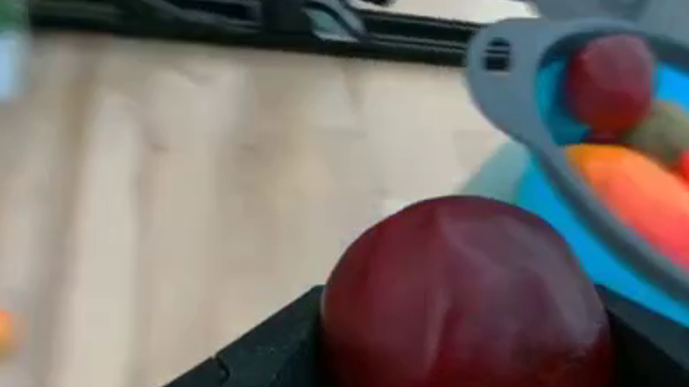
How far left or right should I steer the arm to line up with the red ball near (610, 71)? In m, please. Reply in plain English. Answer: 0.091 m right, more or less.
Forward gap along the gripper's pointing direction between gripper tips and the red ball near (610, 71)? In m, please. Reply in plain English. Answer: Around 0.185 m forward.
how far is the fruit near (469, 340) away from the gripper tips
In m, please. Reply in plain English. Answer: 0.032 m in a straight line.
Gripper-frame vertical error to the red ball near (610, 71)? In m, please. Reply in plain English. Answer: 0.022 m up in the tool frame.
